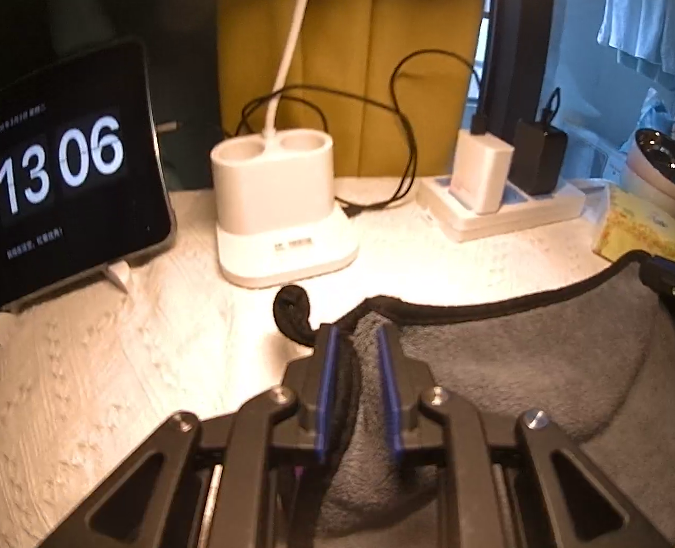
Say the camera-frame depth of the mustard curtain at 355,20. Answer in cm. Around 19.5 centimetres.
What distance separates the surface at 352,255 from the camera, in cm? About 23.2 centimetres.
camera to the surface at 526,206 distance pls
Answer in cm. That's 25.3 centimetres.
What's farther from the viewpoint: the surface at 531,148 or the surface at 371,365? The surface at 531,148 sits farther back.
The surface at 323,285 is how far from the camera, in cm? The surface at 323,285 sits about 21.6 centimetres away.
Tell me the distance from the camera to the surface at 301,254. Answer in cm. 22.4 centimetres from the camera.
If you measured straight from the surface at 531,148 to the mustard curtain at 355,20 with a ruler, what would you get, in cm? Somewhere around 19.4 centimetres.
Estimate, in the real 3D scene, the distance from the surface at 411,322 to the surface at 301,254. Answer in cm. Straight line: 10.8 centimetres.
